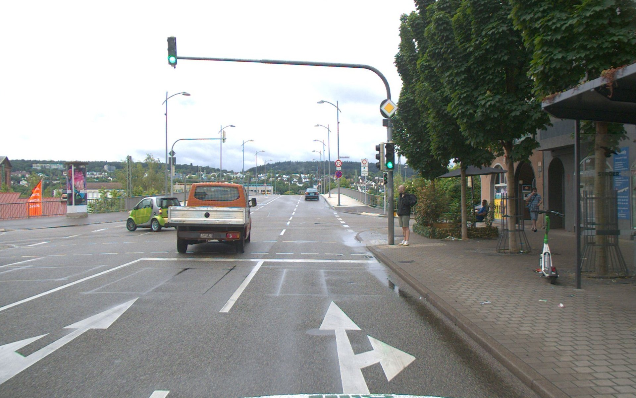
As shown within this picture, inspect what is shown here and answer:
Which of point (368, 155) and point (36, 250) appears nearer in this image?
point (36, 250)

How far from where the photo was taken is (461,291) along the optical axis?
27.5 ft

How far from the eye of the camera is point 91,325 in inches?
255

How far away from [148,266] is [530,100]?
368 inches

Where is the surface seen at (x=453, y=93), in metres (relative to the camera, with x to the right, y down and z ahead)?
(3.44, -2.57, 14.09)

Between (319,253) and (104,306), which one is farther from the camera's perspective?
(319,253)

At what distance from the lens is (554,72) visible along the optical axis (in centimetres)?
915

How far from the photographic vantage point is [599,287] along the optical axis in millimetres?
8333

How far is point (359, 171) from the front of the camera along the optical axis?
151ft

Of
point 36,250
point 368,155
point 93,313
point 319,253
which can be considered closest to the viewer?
point 93,313

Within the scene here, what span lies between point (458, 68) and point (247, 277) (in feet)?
24.2

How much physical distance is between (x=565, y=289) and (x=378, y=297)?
114 inches

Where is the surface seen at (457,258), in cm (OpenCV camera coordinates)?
(316, 140, 1256)

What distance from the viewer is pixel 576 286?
8533 millimetres

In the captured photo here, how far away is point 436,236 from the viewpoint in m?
18.8

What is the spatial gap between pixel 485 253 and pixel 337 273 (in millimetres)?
4486

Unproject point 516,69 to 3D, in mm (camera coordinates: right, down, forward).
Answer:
(4994, -3112, 13841)

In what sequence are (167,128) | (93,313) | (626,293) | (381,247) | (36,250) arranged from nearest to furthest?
(93,313)
(626,293)
(381,247)
(36,250)
(167,128)

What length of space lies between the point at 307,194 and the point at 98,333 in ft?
180

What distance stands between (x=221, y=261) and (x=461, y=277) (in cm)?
593

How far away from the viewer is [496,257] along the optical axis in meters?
12.6

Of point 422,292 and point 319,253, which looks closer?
point 422,292

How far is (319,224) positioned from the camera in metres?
28.9
